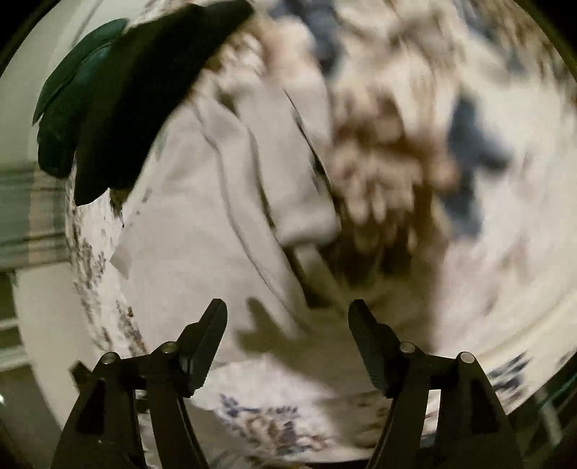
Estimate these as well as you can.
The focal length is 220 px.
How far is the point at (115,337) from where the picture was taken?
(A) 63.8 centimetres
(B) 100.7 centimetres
(A)
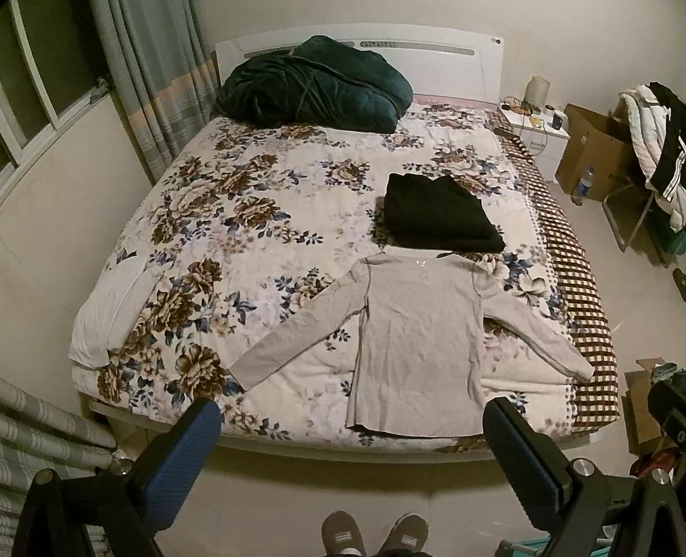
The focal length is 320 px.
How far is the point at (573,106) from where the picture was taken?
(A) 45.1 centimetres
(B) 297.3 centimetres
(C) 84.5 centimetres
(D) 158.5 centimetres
(D)
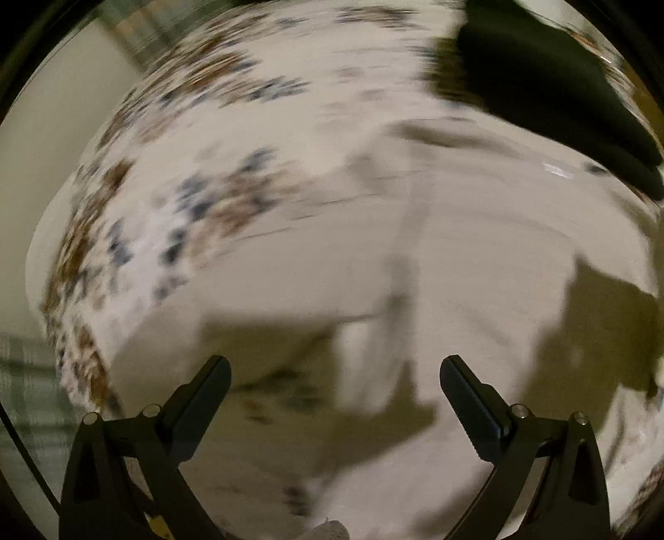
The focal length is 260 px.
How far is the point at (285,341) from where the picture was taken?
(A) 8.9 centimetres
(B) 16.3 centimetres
(B)
